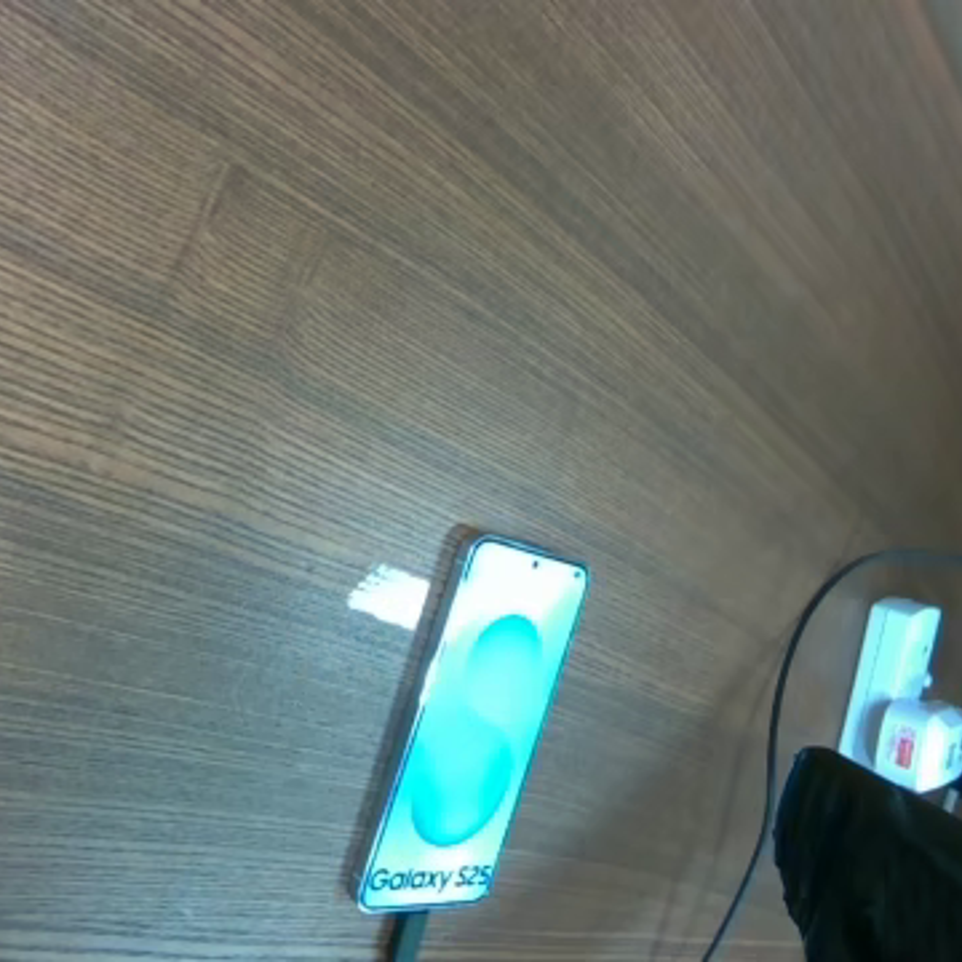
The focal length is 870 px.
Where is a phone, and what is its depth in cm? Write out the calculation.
Location: (517, 591)
Endpoints: (414, 909), (529, 547)
Size in pixels = √((529 - 414)² + (909 - 547)²) = 380 px
True size ≈ 14.5 cm
Depth = focal length · true size / size in pixels = 870 · 14.5 / 380 = 33.2 cm
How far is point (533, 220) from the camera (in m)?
0.312
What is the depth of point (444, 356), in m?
0.300
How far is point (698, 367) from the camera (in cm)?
38.8
